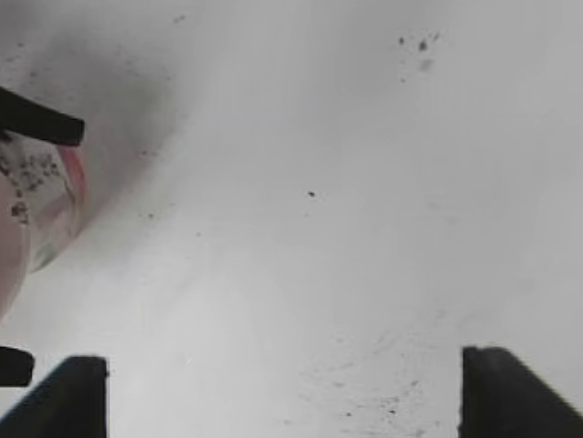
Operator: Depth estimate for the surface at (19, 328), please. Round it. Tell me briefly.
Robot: Somewhere near 0.35 metres.
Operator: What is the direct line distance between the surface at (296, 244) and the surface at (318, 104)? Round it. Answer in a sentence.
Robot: I'd say 0.06 metres.
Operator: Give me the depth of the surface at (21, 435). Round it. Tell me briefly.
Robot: Roughly 0.09 metres from the viewpoint.
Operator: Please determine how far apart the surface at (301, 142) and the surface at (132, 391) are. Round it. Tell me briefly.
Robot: About 0.13 metres.
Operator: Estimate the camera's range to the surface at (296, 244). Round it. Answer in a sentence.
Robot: The camera is 0.35 metres from the surface at (296, 244).
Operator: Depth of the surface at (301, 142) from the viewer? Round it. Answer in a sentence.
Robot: Its depth is about 0.34 metres.
